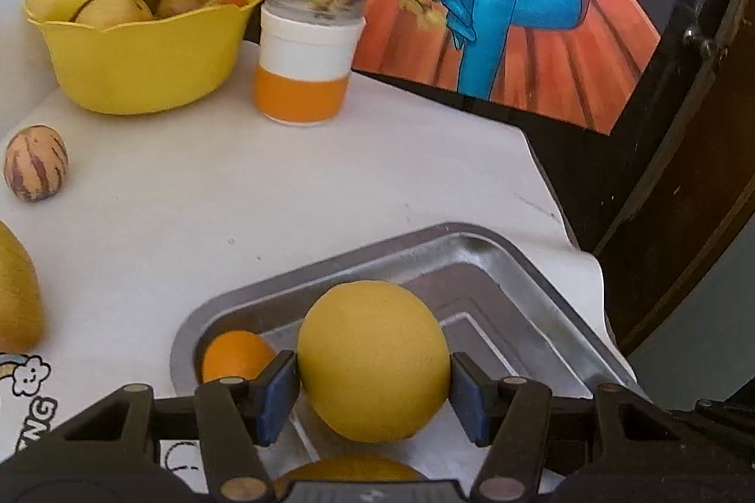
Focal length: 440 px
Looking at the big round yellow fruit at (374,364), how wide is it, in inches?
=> 1.9
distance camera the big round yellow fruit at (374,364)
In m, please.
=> 0.127
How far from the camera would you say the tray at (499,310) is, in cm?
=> 24.4
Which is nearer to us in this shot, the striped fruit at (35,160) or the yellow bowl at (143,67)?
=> striped fruit
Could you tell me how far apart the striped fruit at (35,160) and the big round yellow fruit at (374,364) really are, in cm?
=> 24.1
